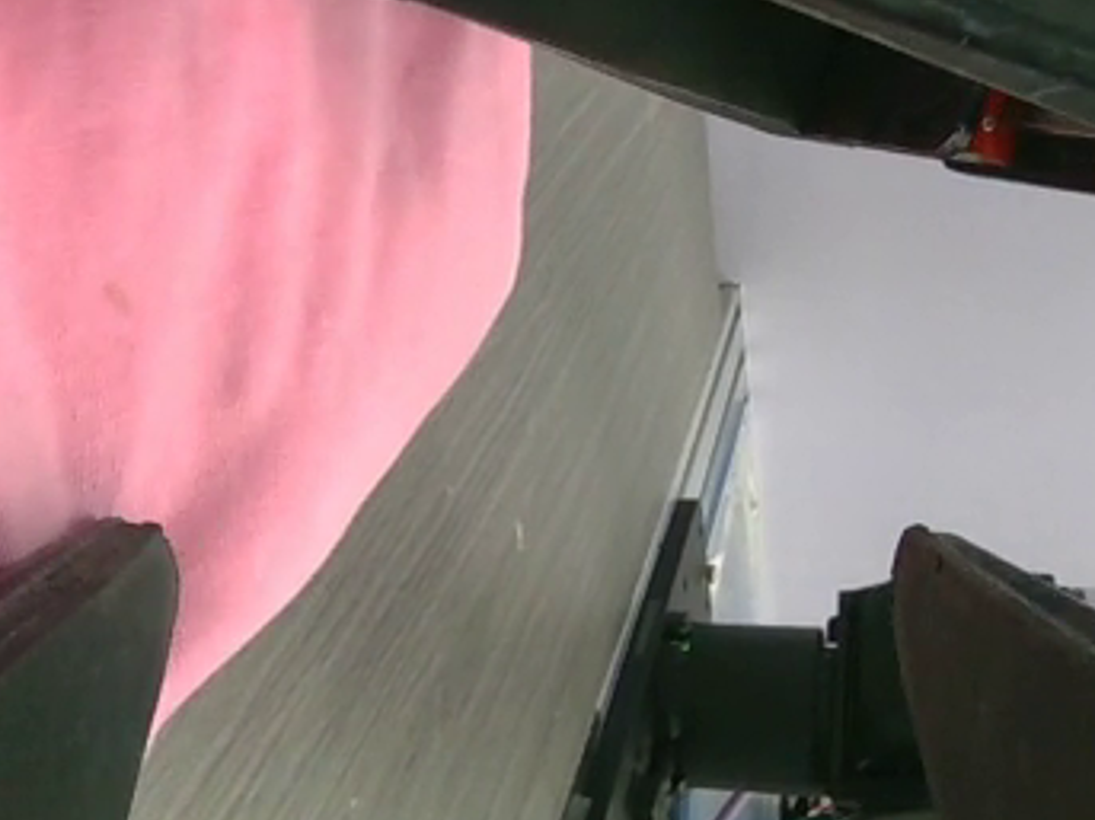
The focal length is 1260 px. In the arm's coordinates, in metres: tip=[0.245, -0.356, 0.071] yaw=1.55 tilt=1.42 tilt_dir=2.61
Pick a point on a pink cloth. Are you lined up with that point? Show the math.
Pink cloth: pixel (4, 189)
Spot straight below the gripper: (232, 559)
Offset right in the image ≈ -0.042 m
Offset up in the image ≈ 0.036 m
Image right, in the arm's axes = (cos(yaw), sin(yaw)) = (cos(1.55), sin(1.55)) = (0.021, 1.000)
Image up, in the arm's axes = (-sin(yaw), cos(yaw)) = (-1.000, 0.021)
Move = offset right · image right + offset up · image up = -0.042 · (0.021, 1.000) + 0.036 · (-1.000, 0.021) = (-0.037, -0.041) m
Target = tip + move = (0.245, -0.356) + (-0.037, -0.041) = (0.208, -0.397) m
Distance to move = √((-0.037)² + (-0.041)²) = 0.055 m
Lined up (within 0.02 m)? 0.055 ≥ 0.02, so no
